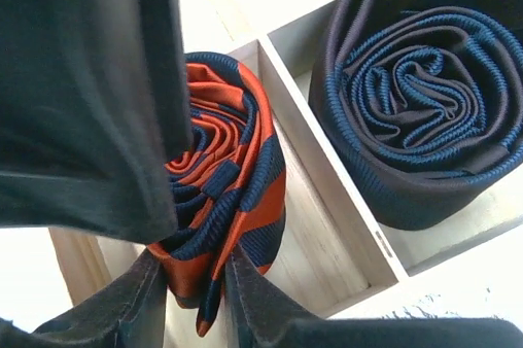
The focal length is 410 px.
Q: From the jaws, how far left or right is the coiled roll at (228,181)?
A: right: 1.0 centimeters
